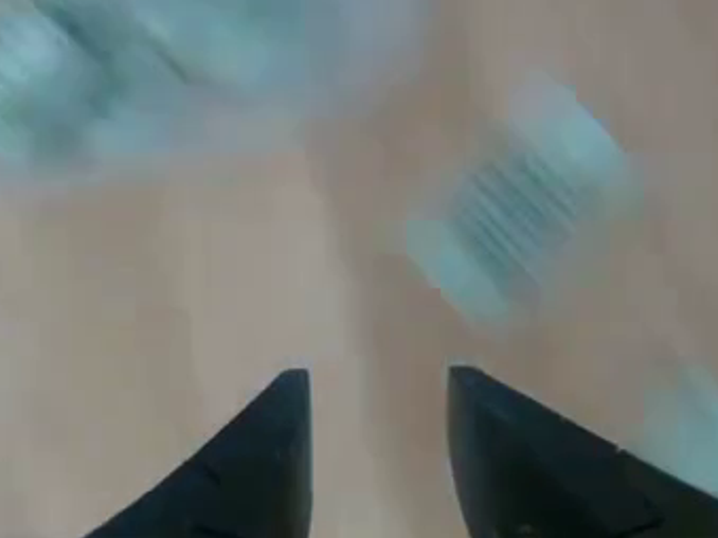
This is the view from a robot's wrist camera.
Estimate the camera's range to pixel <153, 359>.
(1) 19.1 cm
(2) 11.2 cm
1
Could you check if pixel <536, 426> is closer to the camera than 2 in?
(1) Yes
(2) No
2
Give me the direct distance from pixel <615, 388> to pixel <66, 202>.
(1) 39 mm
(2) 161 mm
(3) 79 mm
2
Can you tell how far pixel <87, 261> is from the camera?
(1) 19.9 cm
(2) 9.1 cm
1
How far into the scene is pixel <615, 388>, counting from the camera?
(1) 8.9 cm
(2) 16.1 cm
2
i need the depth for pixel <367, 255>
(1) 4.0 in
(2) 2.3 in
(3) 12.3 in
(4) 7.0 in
4
